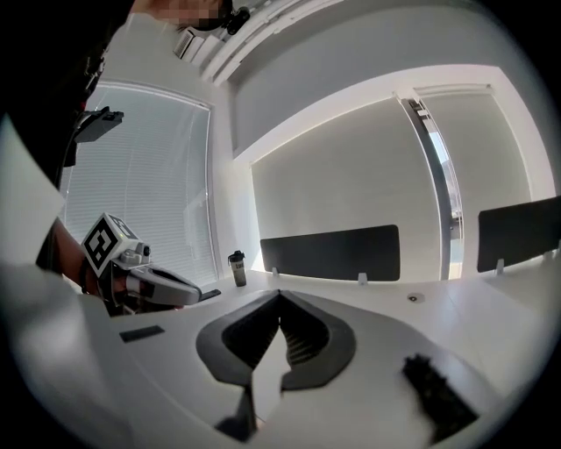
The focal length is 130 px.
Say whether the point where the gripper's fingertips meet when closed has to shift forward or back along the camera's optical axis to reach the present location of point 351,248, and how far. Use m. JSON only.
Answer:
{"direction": "forward", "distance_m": 0.431}

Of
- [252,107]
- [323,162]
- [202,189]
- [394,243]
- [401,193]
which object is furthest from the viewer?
[252,107]

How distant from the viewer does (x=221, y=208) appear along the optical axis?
995 millimetres

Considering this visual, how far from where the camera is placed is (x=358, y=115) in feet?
2.081

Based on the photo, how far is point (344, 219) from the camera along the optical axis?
740 mm

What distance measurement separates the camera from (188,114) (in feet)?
2.738

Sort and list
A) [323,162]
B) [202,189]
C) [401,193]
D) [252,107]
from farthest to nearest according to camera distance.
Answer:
1. [252,107]
2. [202,189]
3. [323,162]
4. [401,193]

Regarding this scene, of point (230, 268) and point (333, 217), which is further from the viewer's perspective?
point (230, 268)

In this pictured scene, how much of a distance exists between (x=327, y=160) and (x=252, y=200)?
0.749 meters

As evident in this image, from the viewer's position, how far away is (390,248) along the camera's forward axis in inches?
17.17

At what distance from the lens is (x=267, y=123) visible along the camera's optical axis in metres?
0.878

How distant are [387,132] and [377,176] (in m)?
0.281

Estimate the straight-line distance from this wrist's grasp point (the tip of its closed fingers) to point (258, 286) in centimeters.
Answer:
68.6

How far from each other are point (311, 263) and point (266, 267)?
36.5 cm

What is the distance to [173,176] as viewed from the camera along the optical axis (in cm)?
75.9

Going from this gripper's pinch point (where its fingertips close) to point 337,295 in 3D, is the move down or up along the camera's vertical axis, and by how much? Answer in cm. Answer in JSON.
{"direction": "down", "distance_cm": 24.0}

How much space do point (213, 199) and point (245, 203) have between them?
11.72 inches

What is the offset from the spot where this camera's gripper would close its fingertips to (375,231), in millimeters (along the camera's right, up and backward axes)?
(384, 19, -365)

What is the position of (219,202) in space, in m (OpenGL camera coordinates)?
(-0.500, 0.171, -0.991)

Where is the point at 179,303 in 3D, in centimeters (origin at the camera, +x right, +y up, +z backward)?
(-13.4, -10.5, -13.1)

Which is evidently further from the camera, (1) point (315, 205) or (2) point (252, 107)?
(2) point (252, 107)

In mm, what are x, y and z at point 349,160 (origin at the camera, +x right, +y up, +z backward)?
(400, 375, -700)

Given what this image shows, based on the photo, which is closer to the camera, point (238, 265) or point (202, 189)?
point (238, 265)

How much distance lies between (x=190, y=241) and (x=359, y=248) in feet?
3.314

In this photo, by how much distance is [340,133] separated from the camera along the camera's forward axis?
71.7cm

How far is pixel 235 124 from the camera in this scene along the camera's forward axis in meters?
1.163

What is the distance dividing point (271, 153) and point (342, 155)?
60.8 cm
